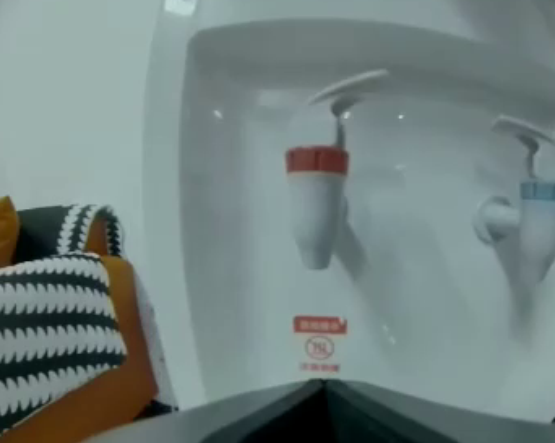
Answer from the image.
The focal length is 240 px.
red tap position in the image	(x=315, y=195)
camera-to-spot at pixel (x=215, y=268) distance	13.6 centimetres
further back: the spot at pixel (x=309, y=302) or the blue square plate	Not found
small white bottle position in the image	No small white bottle in this image
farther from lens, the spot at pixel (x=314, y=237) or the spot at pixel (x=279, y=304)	The spot at pixel (x=279, y=304)
